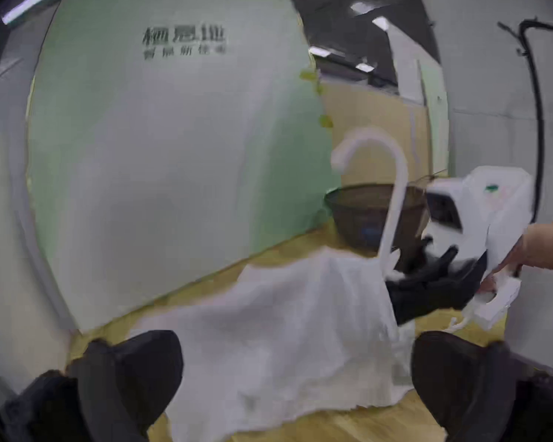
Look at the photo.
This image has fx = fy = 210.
camera to the spot at pixel (342,198) distance pls
(A) 453 mm
(B) 780 mm
(C) 1344 mm
(D) 2315 mm
(B) 780 mm
For this photo, is the spot at pixel (233,222) or the spot at pixel (164,180) closer to the camera?
(A) the spot at pixel (233,222)
(B) the spot at pixel (164,180)
(B) the spot at pixel (164,180)
does the spot at pixel (335,134) exceed 2000 mm in distance from the camera
(A) No
(B) Yes
(A) No
